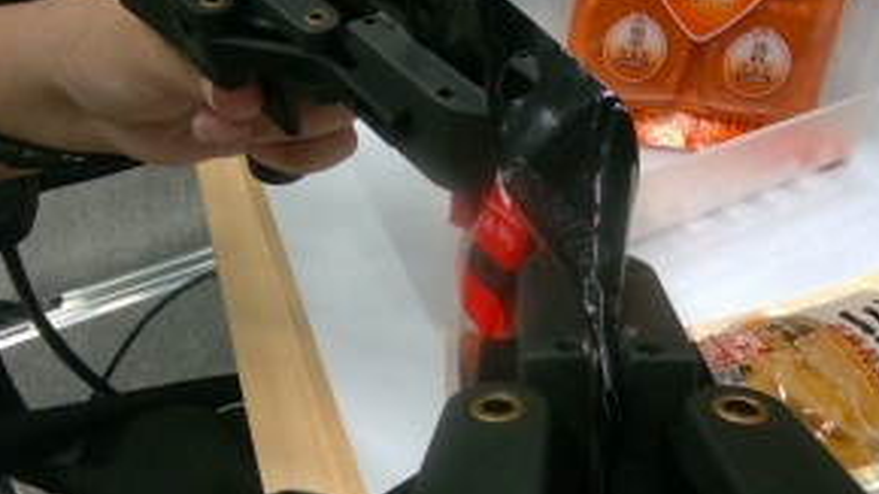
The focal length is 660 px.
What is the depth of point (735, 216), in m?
0.354
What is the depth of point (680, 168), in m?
0.311
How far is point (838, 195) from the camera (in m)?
0.358
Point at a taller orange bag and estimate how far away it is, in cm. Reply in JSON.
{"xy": [710, 4], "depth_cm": 35.6}
